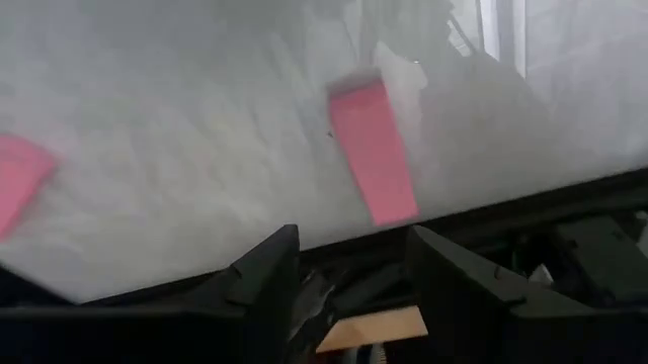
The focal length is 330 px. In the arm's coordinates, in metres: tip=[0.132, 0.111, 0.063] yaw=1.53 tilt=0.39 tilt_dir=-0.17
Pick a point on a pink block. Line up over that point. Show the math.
Pink block: pixel (362, 121)
Going straight down, the gripper lands at: (352, 121)
Error right in the image ≈ 0.005 m
Error up in the image ≈ 0.000 m
Image right, in the arm's axes = (cos(yaw), sin(yaw)) = (cos(1.53), sin(1.53)) = (0.041, 0.999)
Image up, in the arm's axes = (-sin(yaw), cos(yaw)) = (-0.999, 0.041)
Move = error right × image right + error up × image up = 0.005 × (0.041, 0.999) + 0.000 × (-0.999, 0.041) = (0.000, 0.005) m
Goal = tip + move = (0.132, 0.111) + (0.000, 0.005) = (0.132, 0.116) m
Length of the move = √(0.000² + 0.005²) = 0.005 m
Lined up before moving (within 0.02 m)? 0.005 < 0.02, so yes
